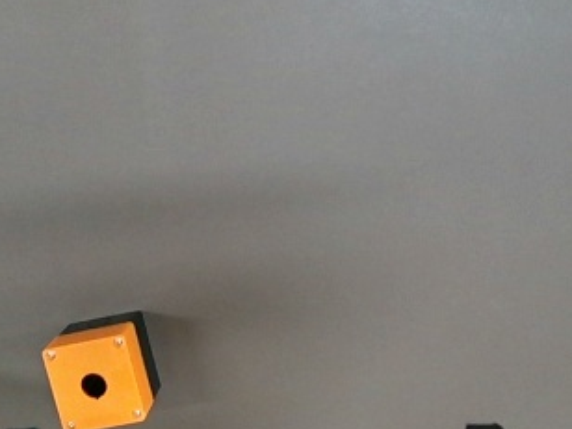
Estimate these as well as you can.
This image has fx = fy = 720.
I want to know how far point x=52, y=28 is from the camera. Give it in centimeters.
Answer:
61.2 centimeters
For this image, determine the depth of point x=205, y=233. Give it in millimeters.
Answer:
642 millimeters
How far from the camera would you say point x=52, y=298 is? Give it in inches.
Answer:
26.0 inches
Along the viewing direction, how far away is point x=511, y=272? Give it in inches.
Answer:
25.0 inches
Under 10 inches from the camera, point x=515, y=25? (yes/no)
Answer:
No
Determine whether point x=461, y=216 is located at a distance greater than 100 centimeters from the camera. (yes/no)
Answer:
No
